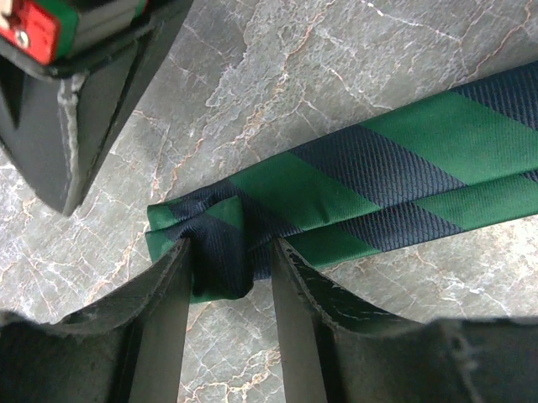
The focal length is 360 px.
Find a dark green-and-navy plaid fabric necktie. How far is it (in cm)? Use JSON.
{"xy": [467, 161], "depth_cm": 11.5}
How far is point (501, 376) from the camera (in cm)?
3.0
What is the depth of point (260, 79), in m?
0.152
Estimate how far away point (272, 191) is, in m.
0.139
